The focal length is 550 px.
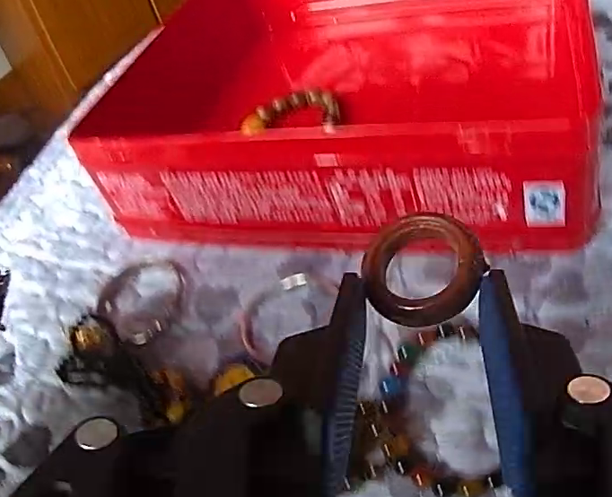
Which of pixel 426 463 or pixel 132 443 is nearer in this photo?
pixel 132 443

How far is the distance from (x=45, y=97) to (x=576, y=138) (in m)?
1.899

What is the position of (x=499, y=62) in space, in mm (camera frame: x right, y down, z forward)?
(117, -113, 308)

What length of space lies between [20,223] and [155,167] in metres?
0.176

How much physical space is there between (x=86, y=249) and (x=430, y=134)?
0.220 metres

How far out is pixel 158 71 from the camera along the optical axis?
32.1 cm

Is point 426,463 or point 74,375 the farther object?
point 74,375

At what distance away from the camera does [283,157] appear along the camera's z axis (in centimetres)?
21.2

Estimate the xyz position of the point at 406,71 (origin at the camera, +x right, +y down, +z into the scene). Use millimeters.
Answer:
(62, -111, 331)

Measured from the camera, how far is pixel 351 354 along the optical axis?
9.9cm

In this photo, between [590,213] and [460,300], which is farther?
[590,213]

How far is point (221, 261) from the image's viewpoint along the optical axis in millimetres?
271

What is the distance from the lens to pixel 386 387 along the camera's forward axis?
0.198 meters

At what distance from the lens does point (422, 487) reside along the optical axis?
17.1 centimetres

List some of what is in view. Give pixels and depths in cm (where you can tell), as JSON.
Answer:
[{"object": "brown wooden ring", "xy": [423, 272]}, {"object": "open red tin box", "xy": [369, 110], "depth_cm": 31.3}, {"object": "multicolour bead bracelet", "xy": [423, 415]}, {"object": "brown bead bracelet", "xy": [291, 103]}]

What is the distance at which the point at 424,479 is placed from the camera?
17.1 centimetres

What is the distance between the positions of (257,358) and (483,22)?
0.272 m

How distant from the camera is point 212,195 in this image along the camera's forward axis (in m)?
0.246
